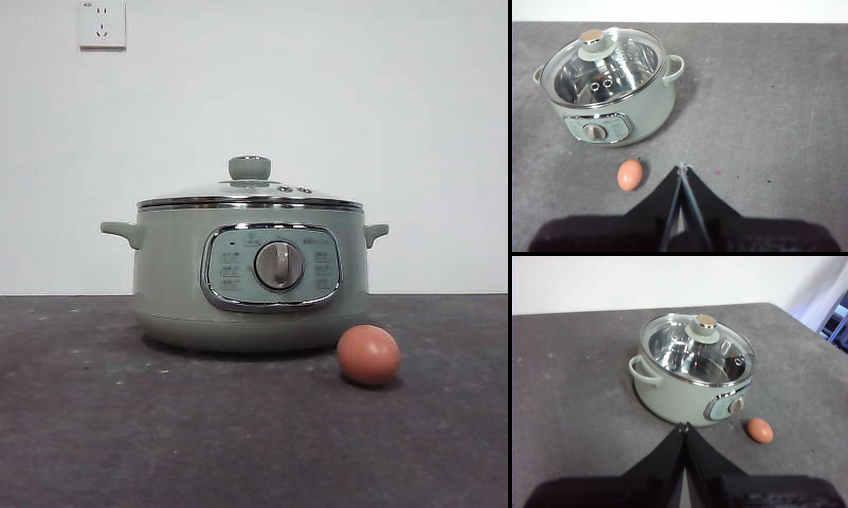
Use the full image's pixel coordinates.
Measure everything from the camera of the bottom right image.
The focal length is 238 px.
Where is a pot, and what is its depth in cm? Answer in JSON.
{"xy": [685, 395], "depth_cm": 41.3}
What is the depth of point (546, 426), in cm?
43.3
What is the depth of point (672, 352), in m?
0.560
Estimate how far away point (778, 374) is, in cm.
70.6
